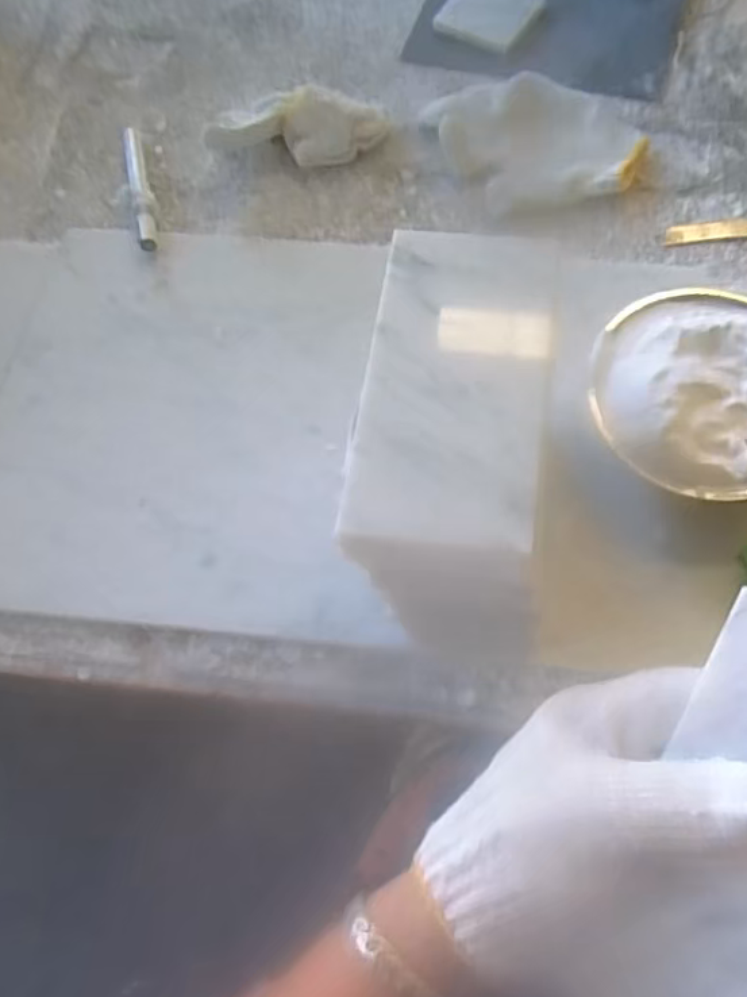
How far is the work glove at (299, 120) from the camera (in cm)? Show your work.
Opposite edges: (207, 140), (392, 124)
Actual size ~ 14.6 cm
Size in the image = sqrt((392 - 207)**2 + (140 - 124)**2) = 186 px
Focal length ~ 760 px
Distance from the camera = focal length * actual size / size in the image = 760 * 14.6 / 186 = 59.7 cm
